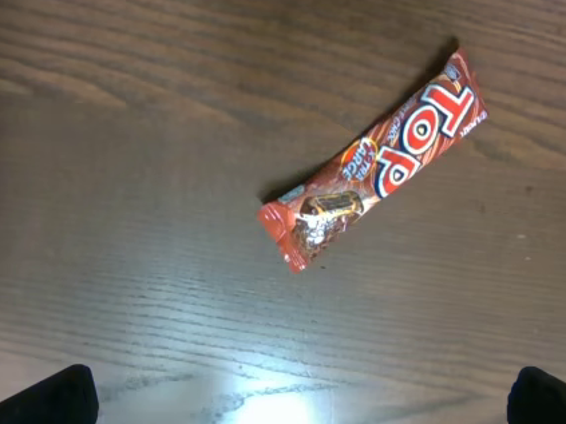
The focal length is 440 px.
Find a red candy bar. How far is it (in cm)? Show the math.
Position in the image: (319, 209)
Edges: (277, 242), (476, 84)
Size in pixels = sqrt((476 - 277)**2 + (242 - 84)**2) = 254 px
Real size ~ 16.8 cm
Depth = focal length * real size / size in pixels = 440 * 16.8 / 254 = 29.1 cm
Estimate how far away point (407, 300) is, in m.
0.323
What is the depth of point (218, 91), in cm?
28.9
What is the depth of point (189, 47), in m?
0.283
